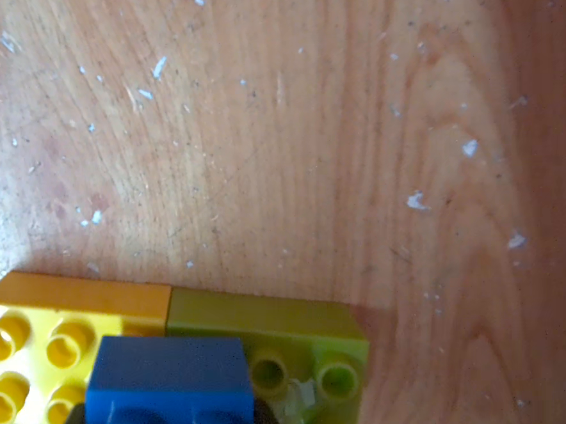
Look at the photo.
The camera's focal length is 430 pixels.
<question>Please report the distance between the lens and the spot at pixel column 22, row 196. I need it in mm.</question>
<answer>110</answer>
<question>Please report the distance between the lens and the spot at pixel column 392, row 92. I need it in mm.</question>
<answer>122</answer>
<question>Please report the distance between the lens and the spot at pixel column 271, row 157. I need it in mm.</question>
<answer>120</answer>
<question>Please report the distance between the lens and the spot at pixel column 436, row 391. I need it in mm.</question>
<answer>143</answer>
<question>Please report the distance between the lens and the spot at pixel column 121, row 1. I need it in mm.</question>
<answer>104</answer>
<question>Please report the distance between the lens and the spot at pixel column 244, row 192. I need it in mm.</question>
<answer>121</answer>
